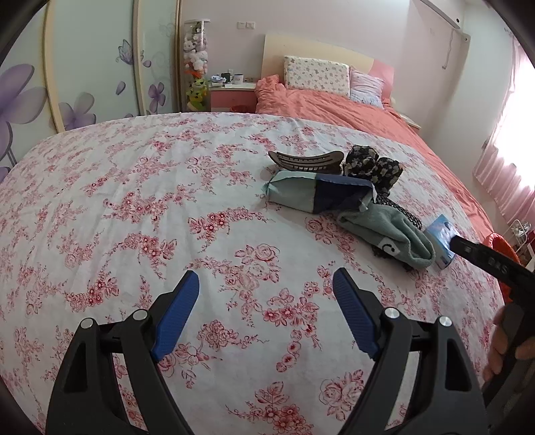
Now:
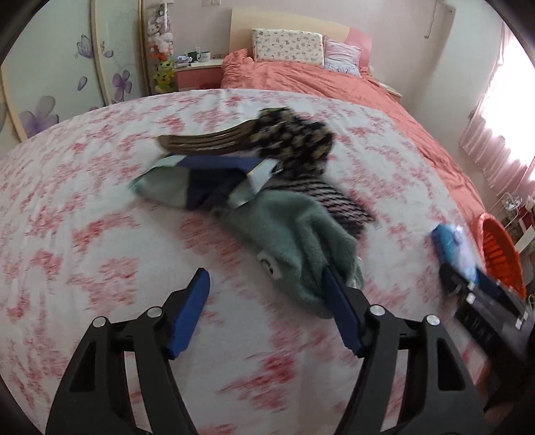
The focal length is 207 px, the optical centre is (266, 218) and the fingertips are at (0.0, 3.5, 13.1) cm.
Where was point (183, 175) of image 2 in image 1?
[312, 187]
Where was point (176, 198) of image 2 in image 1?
[305, 203]
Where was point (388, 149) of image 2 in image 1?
[423, 181]
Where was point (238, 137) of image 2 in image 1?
[330, 163]
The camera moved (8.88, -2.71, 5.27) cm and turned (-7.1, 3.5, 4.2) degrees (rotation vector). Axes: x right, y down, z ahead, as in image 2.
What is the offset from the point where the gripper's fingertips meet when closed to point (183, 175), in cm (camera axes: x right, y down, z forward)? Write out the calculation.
Match in image 1: (312, 187)
Lens distortion: small
Corrected for the turn = (312, 187) rotated by (7.1, -3.5, -4.2) degrees = (297, 158)
Disparity in x = 297 − 183 = 114 px
Pixels from centre = 297 − 266 = 31 px
Depth = (focal length × move right − pixels from centre × move ahead) ÷ disparity = (207 × 8.88 − 31 × 5.27) ÷ 114 = (1838.16 − 163.37) ÷ 114 = 1674.79 ÷ 114 = 14.7 cm
Right of the camera ≈ -6.4 cm
Down from the camera ≈ -3.3 cm
Offset = (right, down, depth) − fingertips = (-6.4, -3.3, 14.7) − (0.0, 3.5, 13.1) = (-6.4, -6.8, 1.6) cm
Between the fingers? no
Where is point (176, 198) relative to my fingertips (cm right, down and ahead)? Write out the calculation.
Match in image 1: (305, 203)
Lens distortion: small
Corrected for the turn = (305, 203) rotated by (7.1, -3.5, -4.2) degrees = (290, 175)
Disparity in x = 290 − 176 = 114 px
Pixels from centre = 290 − 266 = 24 px
Depth = (focal length × move right − pixels from centre × move ahead) ÷ disparity = (207 × 8.88 − 24 × 5.27) ÷ 114 = (1838.16 − 126.48) ÷ 114 = 1711.68 ÷ 114 = 15.0 cm
Right of the camera ≈ -7.1 cm
Down from the camera ≈ -1.6 cm
Offset = (right, down, depth) − fingertips = (-7.1, -1.6, 15.0) − (0.0, 3.5, 13.1) = (-7.1, -5.1, 1.9) cm
Between the fingers? no
